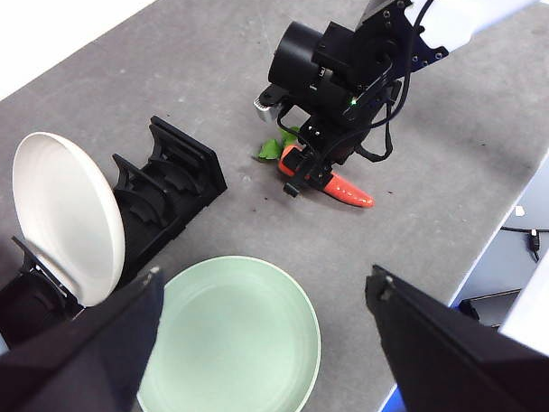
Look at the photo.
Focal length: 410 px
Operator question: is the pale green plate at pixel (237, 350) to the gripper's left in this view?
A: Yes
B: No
A
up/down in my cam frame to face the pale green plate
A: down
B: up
A
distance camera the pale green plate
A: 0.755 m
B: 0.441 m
B
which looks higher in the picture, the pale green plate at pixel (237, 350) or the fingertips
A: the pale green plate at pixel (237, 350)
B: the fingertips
B
